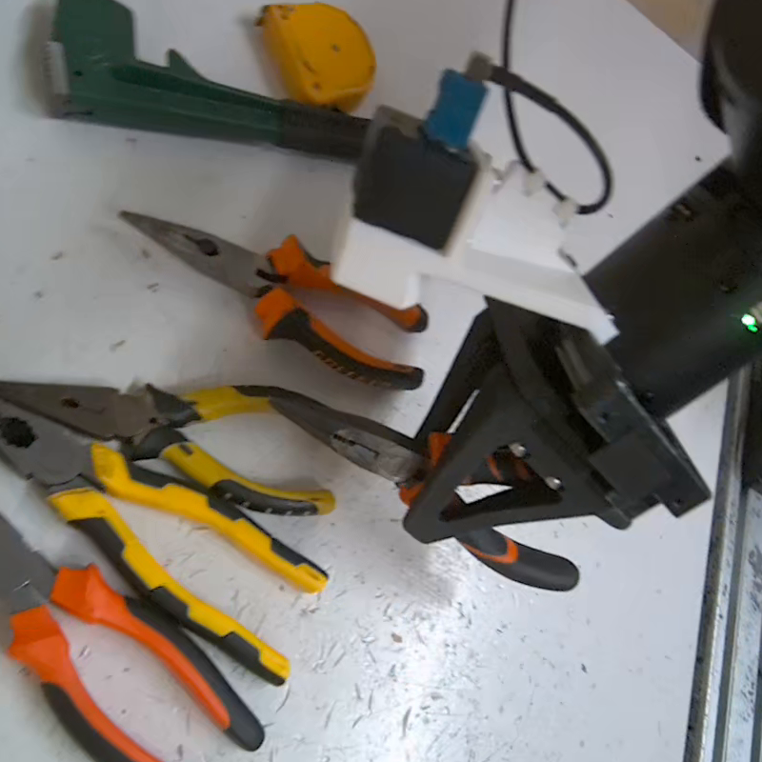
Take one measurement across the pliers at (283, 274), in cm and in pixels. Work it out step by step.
Real size ~ 4.2 cm
Edges: (258, 320), (300, 245)
Size in the image = sqrt((300 - 258)**2 + (320 - 245)**2) = 86 px
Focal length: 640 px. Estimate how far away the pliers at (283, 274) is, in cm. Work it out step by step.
Depth = focal length * real size / size in the image = 640 * 4.2 / 86 = 31.3 cm
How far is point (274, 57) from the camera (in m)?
0.374
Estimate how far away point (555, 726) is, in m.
0.337
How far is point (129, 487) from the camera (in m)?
0.269
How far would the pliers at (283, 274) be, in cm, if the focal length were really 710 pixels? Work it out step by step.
Depth = focal length * real size / size in the image = 710 * 4.2 / 86 = 34.7 cm
